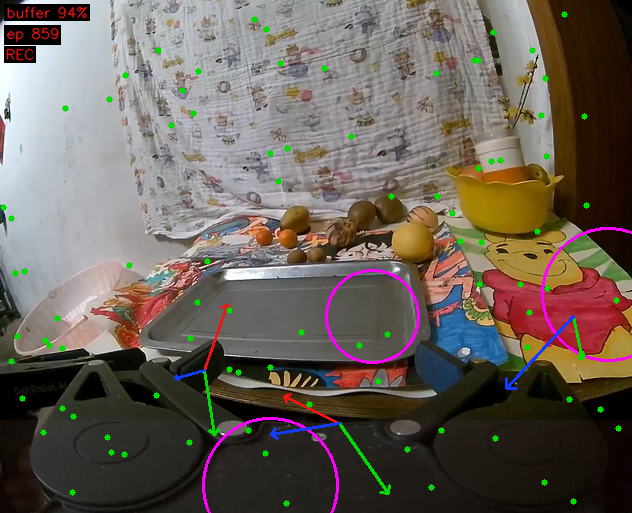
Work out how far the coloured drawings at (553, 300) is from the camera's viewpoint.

The camera is separated from the coloured drawings at (553, 300) by 0.242 m.

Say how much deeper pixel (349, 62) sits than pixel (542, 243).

How much farther pixel (349, 62) is than pixel (542, 243) from the camera: 0.110 m.

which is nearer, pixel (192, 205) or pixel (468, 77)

Pixel (192, 205) and pixel (468, 77) differ in depth, and the closer of them is pixel (468, 77).

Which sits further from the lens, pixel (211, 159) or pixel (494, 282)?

Measured from the camera, the farther of pixel (494, 282) and pixel (211, 159) is pixel (211, 159).

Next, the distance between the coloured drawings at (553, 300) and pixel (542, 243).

The distance of the coloured drawings at (553, 300) from pixel (542, 243) is about 0.194 m.

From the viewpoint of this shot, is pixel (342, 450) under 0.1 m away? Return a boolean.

true

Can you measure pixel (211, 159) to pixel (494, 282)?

Straight-line distance, pixel (211, 159) to pixel (494, 282): 0.666 m.

